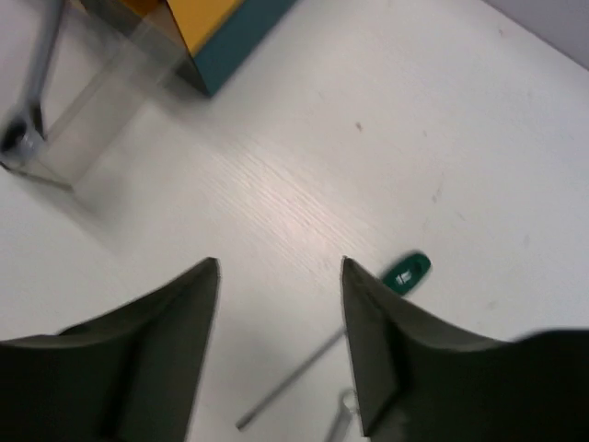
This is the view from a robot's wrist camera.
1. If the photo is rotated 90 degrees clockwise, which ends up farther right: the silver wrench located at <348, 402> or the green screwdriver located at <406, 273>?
the green screwdriver
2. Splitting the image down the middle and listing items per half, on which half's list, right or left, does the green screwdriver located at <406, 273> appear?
right
